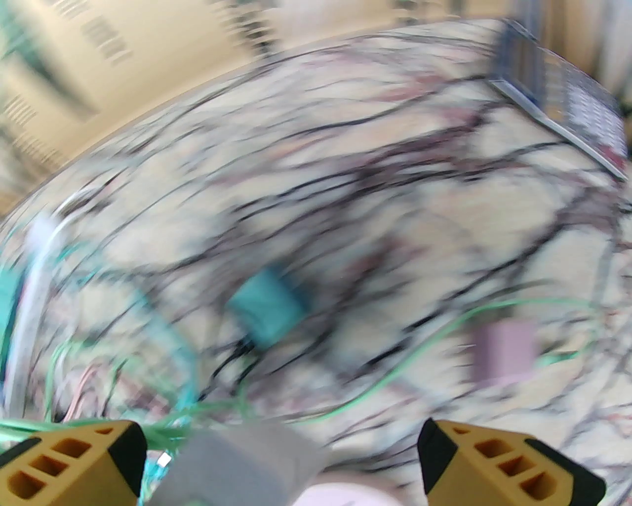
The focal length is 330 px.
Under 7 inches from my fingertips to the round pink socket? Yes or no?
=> yes
